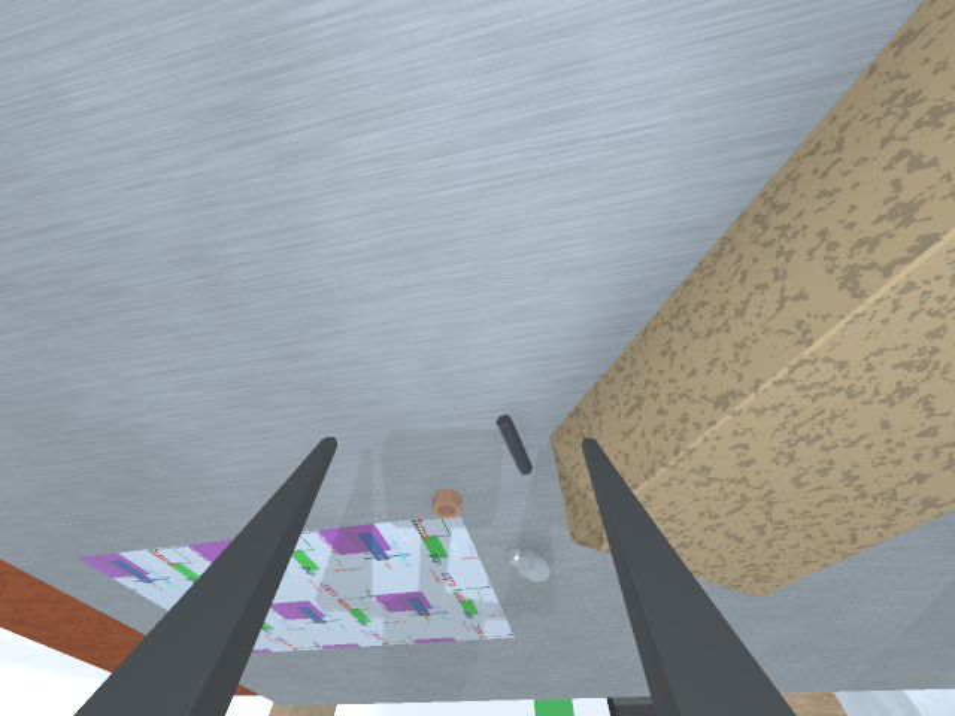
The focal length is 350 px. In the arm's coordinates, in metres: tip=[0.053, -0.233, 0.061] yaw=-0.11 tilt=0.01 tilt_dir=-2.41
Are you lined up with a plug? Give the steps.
Plug: at (528, 564)
Going straight down, the gripper lands at: (465, 362)
Error right in the picture ≈ 0.038 m
Error up in the picture ≈ -0.159 m
Picture right, in the arm's axes = (cos(yaw), sin(yaw)) = (cos(-0.11), sin(-0.11)) = (0.994, -0.110)
Picture up, in the arm's axes = (-sin(yaw), cos(yaw)) = (0.110, 0.994)
Move = error right × picture right + error up × picture up = 0.038 × (0.994, -0.110) + (-0.159) × (0.110, 0.994) = (0.020, -0.162) m
Target = tip + move = (0.053, -0.233) + (0.020, -0.162) = (0.073, -0.395) m
Distance to move = √(0.020² + (-0.162)²) = 0.163 m
Lined up (within 0.02 m)? 0.163 ≥ 0.02, so no
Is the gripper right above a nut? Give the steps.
Nut: at (446, 498)
Going straight down, the gripper lands at: (465, 362)
Error right in the picture ≈ -0.013 m
Error up in the picture ≈ -0.091 m
Picture right, in the arm's axes = (cos(yaw), sin(yaw)) = (cos(-0.11), sin(-0.11)) = (0.994, -0.110)
Picture up, in the arm's axes = (-sin(yaw), cos(yaw)) = (0.110, 0.994)
Move = error right × picture right + error up × picture up = -0.013 × (0.994, -0.110) + (-0.091) × (0.110, 0.994) = (-0.023, -0.089) m
Target = tip + move = (0.053, -0.233) + (-0.023, -0.089) = (0.030, -0.322) m
Distance to move = √((-0.023)² + (-0.089)²) = 0.092 m
Lined up (within 0.02 m)? 0.092 ≥ 0.02, so no
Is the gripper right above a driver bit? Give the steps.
Driver bit: at (514, 443)
Going straight down, the gripper lands at: (465, 362)
Error right in the picture ≈ 0.023 m
Error up in the picture ≈ -0.045 m
Picture right, in the arm's axes = (cos(yaw), sin(yaw)) = (cos(-0.11), sin(-0.11)) = (0.994, -0.110)
Picture up, in the arm's axes = (-sin(yaw), cos(yaw)) = (0.110, 0.994)
Move = error right × picture right + error up × picture up = 0.023 × (0.994, -0.110) + (-0.045) × (0.110, 0.994) = (0.018, -0.047) m
Target = tip + move = (0.053, -0.233) + (0.018, -0.047) = (0.071, -0.280) m
Distance to move = √(0.018² + (-0.047)²) = 0.050 m
Lined up (within 0.02 m)? 0.050 ≥ 0.02, so no
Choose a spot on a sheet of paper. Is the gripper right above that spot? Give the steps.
Sheet of paper: at (346, 585)
Going straight down, the gripper lands at: (465, 362)
Error right in the picture ≈ -0.103 m
Error up in the picture ≈ -0.218 m
Picture right, in the arm's axes = (cos(yaw), sin(yaw)) = (cos(-0.11), sin(-0.11)) = (0.994, -0.110)
Picture up, in the arm's axes = (-sin(yaw), cos(yaw)) = (0.110, 0.994)
Move = error right × picture right + error up × picture up = -0.103 × (0.994, -0.110) + (-0.218) × (0.110, 0.994) = (-0.126, -0.205) m
Target = tip + move = (0.053, -0.233) + (-0.126, -0.205) = (-0.073, -0.438) m
Distance to move = √((-0.126)² + (-0.205)²) = 0.241 m
Lined up (within 0.02 m)? 0.241 ≥ 0.02, so no
